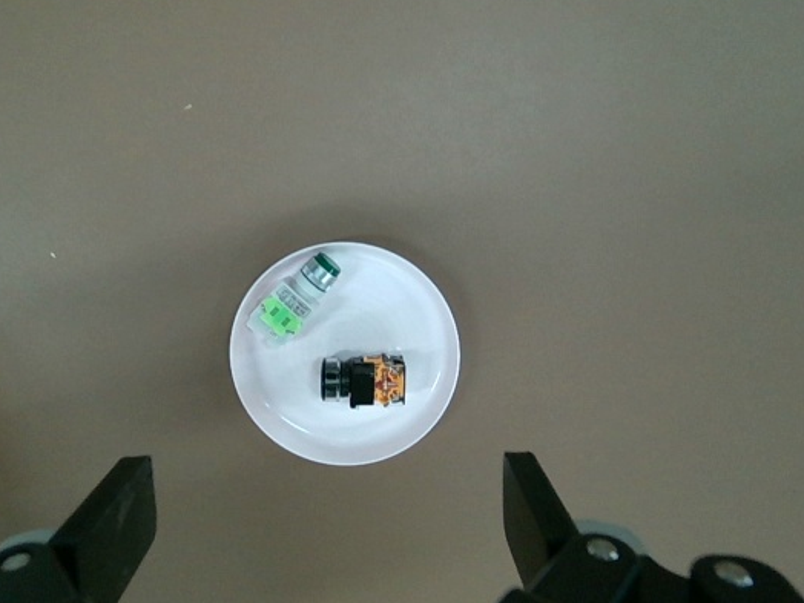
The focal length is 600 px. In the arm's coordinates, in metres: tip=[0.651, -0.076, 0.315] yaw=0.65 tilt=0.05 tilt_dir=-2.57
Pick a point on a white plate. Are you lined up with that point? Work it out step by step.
White plate: pixel (382, 307)
Spot straight below the gripper: (368, 278)
Gap right in the image ~ 0.011 m
Gap up in the image ~ -0.023 m
Image right, in the arm's axes = (cos(yaw), sin(yaw)) = (cos(0.65), sin(0.65)) = (0.796, 0.605)
Image up, in the arm's axes = (-sin(yaw), cos(yaw)) = (-0.605, 0.796)
Move = gap right * image right + gap up * image up = 0.011 * (0.796, 0.605) + (-0.023) * (-0.605, 0.796) = (0.023, -0.012) m
New position = tip + move = (0.651, -0.076) + (0.023, -0.012) = (0.674, -0.088) m
Distance to move = sqrt(0.023**2 + (-0.012)**2) = 0.026 m
Lined up (within 0.02 m)? 0.026 >= 0.02, so no
